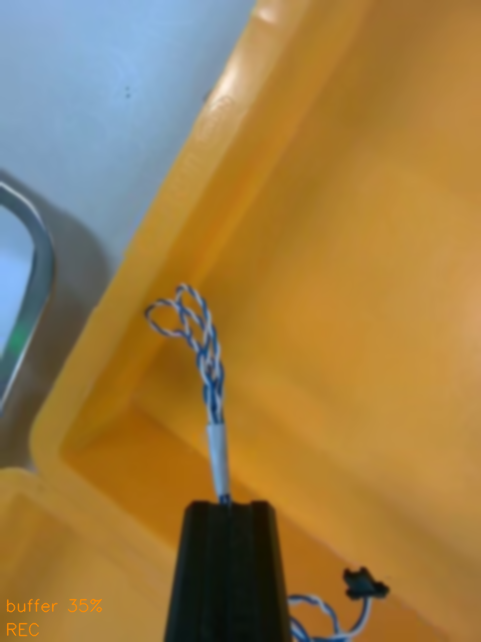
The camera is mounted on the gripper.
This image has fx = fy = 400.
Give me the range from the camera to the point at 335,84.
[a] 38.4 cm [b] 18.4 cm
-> b
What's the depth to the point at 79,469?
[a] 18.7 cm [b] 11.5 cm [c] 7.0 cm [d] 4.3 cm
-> a
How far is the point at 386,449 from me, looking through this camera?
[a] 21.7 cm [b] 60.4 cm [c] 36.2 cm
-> a
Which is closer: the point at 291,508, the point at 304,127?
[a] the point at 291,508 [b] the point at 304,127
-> b
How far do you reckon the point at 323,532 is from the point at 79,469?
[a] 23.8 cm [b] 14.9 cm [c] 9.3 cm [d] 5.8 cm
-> b
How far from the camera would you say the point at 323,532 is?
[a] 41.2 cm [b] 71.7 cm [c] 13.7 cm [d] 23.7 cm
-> d
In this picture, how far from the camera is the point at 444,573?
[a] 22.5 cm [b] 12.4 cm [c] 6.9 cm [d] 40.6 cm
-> a
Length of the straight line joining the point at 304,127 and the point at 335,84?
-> 2.3 cm
